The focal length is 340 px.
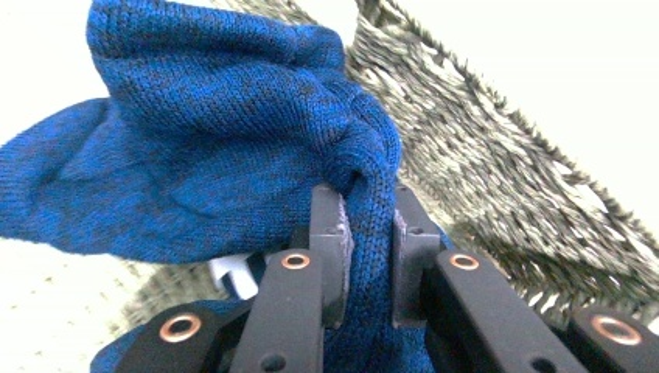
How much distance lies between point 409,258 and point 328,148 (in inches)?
1.56

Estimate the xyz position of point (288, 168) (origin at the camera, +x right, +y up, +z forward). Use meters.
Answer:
(-0.014, 0.006, 0.114)

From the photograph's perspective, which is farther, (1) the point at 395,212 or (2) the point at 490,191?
(2) the point at 490,191

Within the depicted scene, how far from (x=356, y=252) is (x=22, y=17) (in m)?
0.272

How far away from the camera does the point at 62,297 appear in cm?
18.7

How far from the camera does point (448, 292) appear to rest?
64 millimetres

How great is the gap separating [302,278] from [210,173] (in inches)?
2.73

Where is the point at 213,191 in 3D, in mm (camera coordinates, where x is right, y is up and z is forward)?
(-41, -2, 121)

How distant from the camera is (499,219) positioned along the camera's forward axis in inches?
6.32

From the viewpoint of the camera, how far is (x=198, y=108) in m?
0.091

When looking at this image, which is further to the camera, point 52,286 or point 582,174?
point 52,286

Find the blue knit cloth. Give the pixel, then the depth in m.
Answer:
(202,140), 0.107 m

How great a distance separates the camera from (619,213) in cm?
9.8

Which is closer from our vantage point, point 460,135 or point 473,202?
point 460,135

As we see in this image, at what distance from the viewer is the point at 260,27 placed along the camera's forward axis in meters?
0.095

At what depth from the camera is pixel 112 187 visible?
0.120 meters

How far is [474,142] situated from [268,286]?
0.101 m

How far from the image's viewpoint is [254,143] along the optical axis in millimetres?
111
